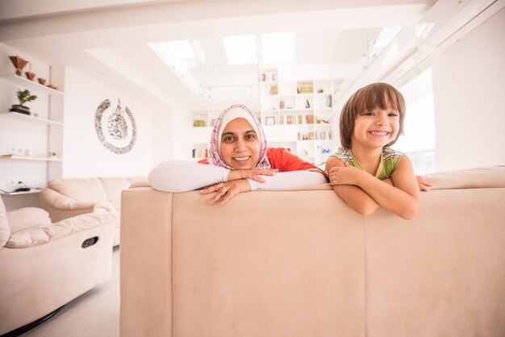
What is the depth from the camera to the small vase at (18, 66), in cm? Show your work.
Edge pixels: (8, 56), (25, 66)
Real size across the line of sight ≈ 26.6 cm
Size in pixels = √((25 - 8)² + (66 - 56)²) = 20 px
Focal length ≈ 210 px
Distance = focal length × real size / size in pixels = 210 × 26.6 / 20 = 279.3 cm
